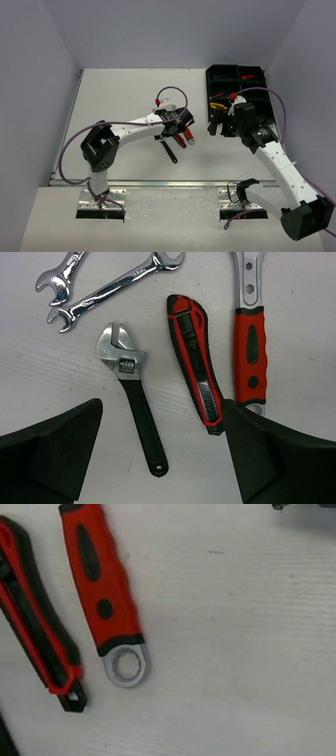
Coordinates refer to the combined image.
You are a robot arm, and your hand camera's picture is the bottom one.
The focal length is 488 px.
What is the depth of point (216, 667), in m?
0.323
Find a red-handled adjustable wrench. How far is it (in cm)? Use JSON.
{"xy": [95, 571], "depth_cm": 32.5}
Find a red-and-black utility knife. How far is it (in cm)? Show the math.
Position in the image: (27, 614)
Edges: (9, 622), (51, 604)
Span in the image = √((51 − 9)² + (622 − 604)²) = 46 px
Physical span ≈ 3.2 cm
Depth = focal length × physical span ÷ span in the image = 488 × 3.2 ÷ 46 = 33.9 cm
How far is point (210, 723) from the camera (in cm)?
32.6
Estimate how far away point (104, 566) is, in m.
0.324
